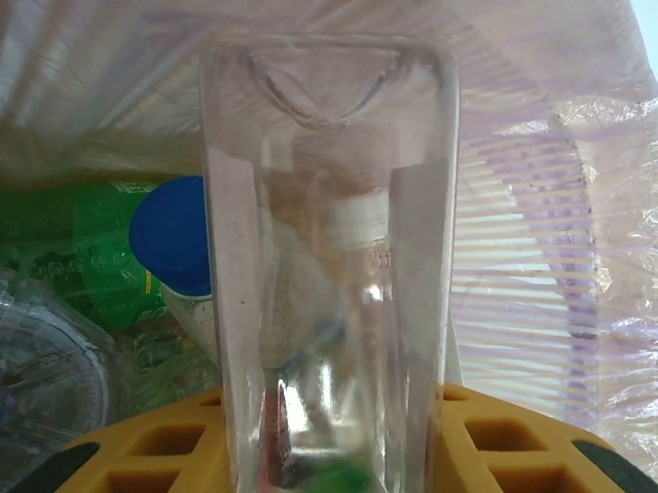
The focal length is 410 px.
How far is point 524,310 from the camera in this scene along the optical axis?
0.562ft

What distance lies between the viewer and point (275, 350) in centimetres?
6.9

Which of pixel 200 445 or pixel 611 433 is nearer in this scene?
pixel 200 445

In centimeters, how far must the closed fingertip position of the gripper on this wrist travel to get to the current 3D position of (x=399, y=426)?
2.7

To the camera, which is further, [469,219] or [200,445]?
[469,219]

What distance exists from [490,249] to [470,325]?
0.04 metres

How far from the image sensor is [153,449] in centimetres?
7.1

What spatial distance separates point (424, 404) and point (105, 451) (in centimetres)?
5.3

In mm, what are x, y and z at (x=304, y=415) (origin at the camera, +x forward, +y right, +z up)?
(68, -3, -29)

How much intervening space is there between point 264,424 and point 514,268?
0.14 m

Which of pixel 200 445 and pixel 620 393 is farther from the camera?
pixel 620 393

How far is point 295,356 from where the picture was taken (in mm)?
70

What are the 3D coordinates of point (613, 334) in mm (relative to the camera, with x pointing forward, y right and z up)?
(156, 112, -34)

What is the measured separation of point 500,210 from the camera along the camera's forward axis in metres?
0.17

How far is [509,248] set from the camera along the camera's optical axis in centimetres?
16.9

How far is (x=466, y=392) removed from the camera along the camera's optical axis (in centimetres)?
8.0

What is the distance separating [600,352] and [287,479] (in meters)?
0.15

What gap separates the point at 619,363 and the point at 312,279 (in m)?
0.15

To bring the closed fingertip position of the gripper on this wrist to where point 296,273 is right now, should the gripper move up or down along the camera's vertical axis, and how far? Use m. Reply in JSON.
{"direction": "up", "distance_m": 0.030}

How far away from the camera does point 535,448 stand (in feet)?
0.21

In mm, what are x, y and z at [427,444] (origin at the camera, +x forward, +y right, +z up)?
(71, 18, -35)

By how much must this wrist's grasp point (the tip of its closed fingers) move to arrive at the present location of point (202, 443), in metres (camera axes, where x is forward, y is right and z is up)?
(-0.029, -0.021, 0.004)

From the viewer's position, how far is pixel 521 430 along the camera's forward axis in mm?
68

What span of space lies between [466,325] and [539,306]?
0.03 meters

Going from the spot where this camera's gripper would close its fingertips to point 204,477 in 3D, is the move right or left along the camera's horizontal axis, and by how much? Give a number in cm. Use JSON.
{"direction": "left", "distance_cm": 1.9}
